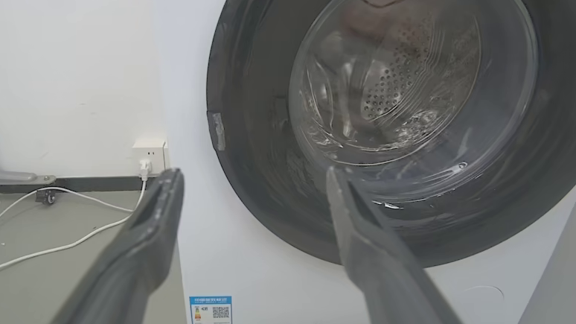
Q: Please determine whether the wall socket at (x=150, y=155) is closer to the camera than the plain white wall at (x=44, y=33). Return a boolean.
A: false
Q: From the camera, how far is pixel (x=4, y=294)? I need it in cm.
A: 76.9cm
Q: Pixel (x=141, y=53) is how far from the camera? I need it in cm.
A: 97.1cm
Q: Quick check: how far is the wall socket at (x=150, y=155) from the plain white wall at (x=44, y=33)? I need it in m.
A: 0.442m
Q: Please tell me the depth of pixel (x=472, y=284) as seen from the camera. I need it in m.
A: 0.646m
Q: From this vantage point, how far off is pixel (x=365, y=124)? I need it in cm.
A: 50.8cm
